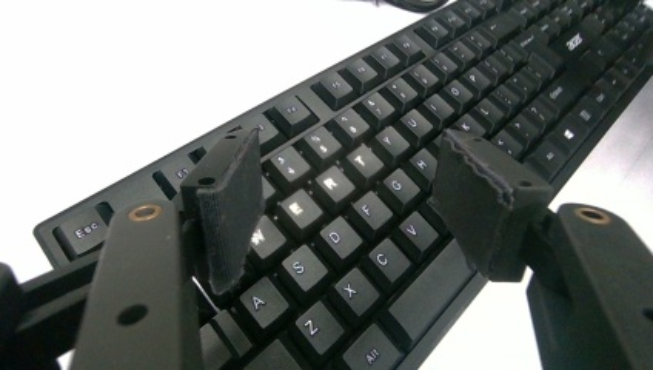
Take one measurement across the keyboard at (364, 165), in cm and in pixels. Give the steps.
Physical span ~ 13.1 cm
Endpoints: (316, 74), (450, 324)
Span in the image = sqrt((450 - 316)**2 + (324 - 74)**2) = 284 px
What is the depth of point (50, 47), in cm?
17.5
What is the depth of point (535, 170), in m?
0.17
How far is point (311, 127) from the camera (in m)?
0.16
